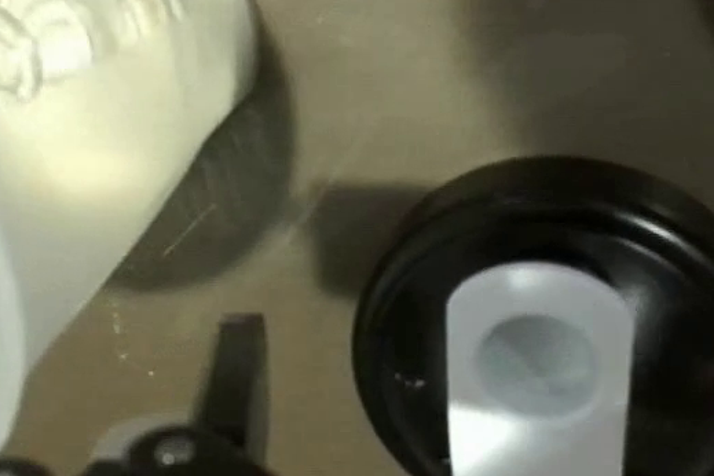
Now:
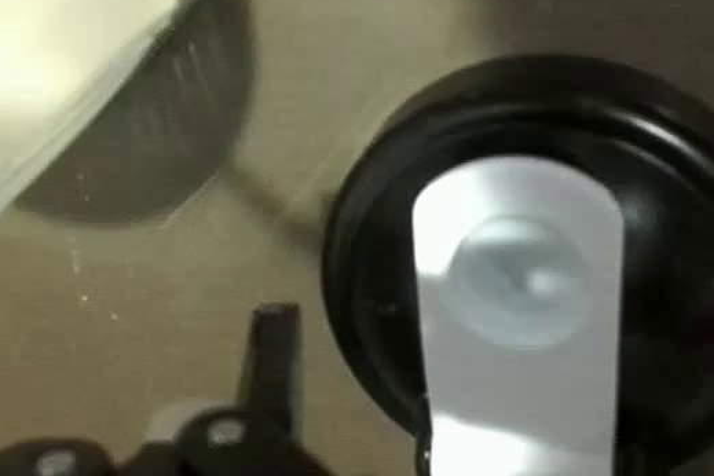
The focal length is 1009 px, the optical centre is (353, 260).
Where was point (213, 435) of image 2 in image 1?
on the gripper
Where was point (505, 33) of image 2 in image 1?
[525, 136]
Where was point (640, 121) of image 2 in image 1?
[645, 223]
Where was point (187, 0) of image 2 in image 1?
[239, 97]
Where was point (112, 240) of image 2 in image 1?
[152, 304]
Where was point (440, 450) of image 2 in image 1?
out of view
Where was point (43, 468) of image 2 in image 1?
on the gripper
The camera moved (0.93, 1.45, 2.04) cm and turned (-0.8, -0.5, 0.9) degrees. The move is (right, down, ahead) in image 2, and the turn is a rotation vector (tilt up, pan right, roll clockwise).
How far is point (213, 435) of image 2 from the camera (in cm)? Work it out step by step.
Match in image 1: it moves with the camera, so can't triangulate
Depth ≈ 11.7 cm
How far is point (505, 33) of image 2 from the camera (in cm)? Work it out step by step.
Match in image 1: (525, 136)
Lens distortion: small
Corrected for the turn = (525, 136) rotated by (0.8, 0.5, -0.9) degrees = (532, 119)
Shift in y = 119 - 33 = 86 px
Pixels from centre = 119 - 260 = -141 px
Depth = (focal length · move down - pixels from centre · move ahead) / shift = (1009 · 1.45 - (-141) · 2.04) / 86 = (1463.05 - (-287.64)) / 86 = 1750.69 / 86 = 20.4 cm
